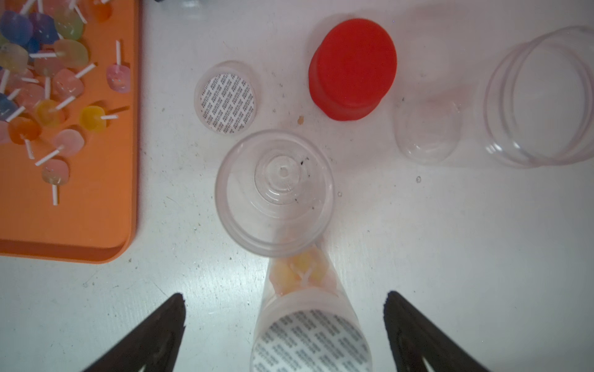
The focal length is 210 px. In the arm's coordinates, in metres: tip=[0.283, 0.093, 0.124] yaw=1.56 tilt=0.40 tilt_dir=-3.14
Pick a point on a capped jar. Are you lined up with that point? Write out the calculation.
Capped jar: at (310, 338)
Going straight down, the gripper lands at: (288, 304)
Gap right in the picture ≈ 0.010 m
Gap up in the picture ≈ -0.011 m
Picture right, in the arm's axes = (cos(yaw), sin(yaw)) = (cos(1.56), sin(1.56)) = (0.011, 1.000)
Picture up, in the arm's axes = (-sin(yaw), cos(yaw)) = (-1.000, 0.011)
Move = gap right × picture right + gap up × picture up = 0.010 × (0.011, 1.000) + (-0.011) × (-1.000, 0.011) = (0.011, 0.010) m
Target = tip + move = (0.283, 0.093) + (0.011, 0.010) = (0.294, 0.103) m
Length of the move = √(0.011² + 0.010²) = 0.015 m
Lined up (within 0.02 m)? 0.015 < 0.02, so yes
